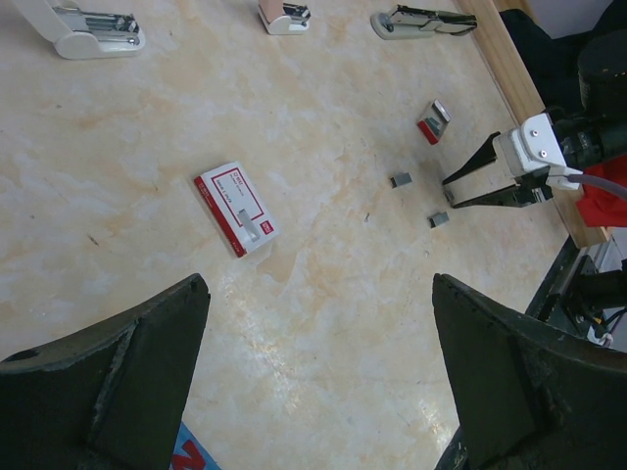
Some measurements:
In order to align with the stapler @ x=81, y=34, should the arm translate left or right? left
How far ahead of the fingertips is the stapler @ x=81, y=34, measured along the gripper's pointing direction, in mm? 176 millimeters
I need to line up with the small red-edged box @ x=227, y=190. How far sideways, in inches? left 2.8 inches
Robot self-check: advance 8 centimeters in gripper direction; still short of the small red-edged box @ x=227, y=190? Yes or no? yes
